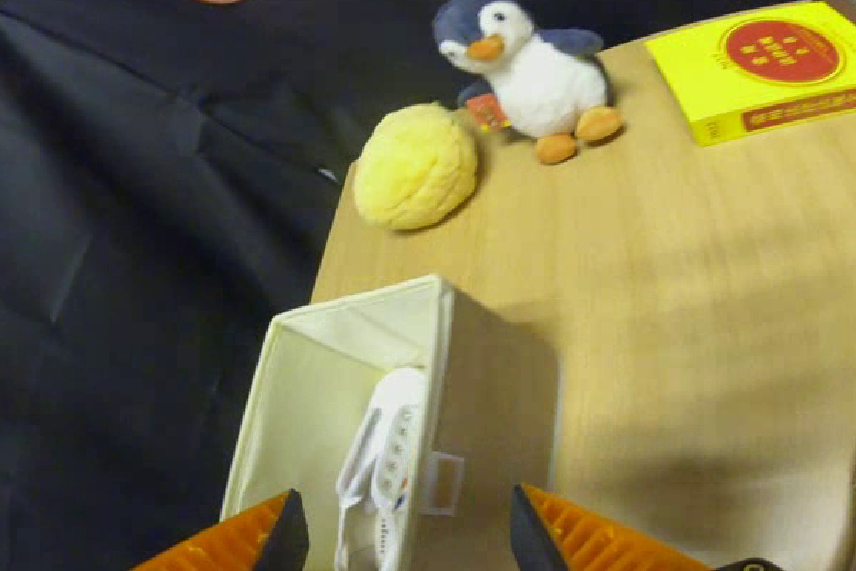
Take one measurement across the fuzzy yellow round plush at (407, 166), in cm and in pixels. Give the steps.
Physical size ≈ 13.5 cm
Opposite edges: (357, 166), (475, 166)
Size in pixels = 475 − 357 = 118 px
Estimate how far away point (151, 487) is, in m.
0.807
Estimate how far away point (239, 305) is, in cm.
102.1
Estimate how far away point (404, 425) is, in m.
0.408
